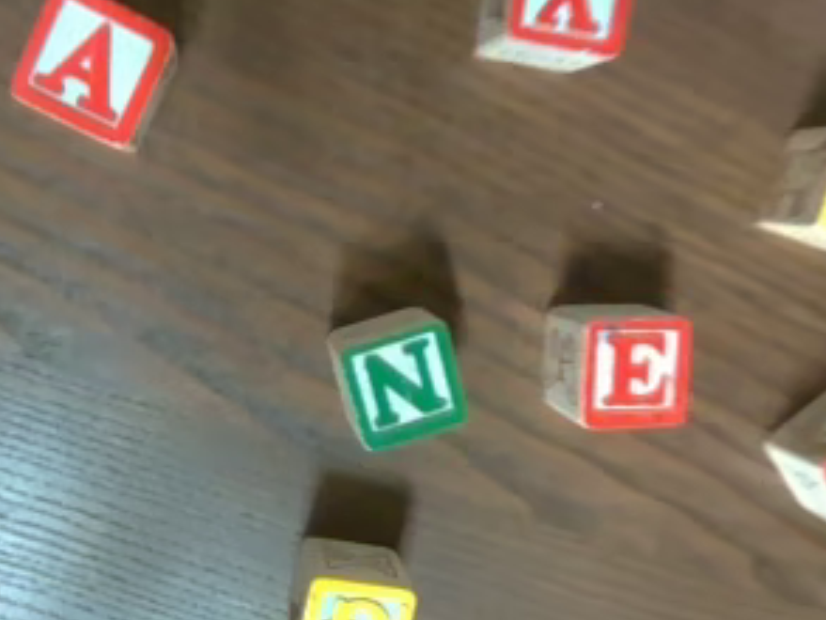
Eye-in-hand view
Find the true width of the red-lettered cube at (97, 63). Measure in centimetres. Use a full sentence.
To grasp the red-lettered cube at (97, 63), the gripper must open about 3.1 cm.

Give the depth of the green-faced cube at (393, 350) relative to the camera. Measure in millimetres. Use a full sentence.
In this image, the depth of the green-faced cube at (393, 350) is roughly 240 mm.

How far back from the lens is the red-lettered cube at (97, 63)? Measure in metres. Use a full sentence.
The red-lettered cube at (97, 63) has a depth from the camera of 0.215 m.

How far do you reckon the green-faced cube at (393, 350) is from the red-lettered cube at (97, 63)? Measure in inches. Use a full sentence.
The real-world distance between the green-faced cube at (393, 350) and the red-lettered cube at (97, 63) is approximately 4.0 in.

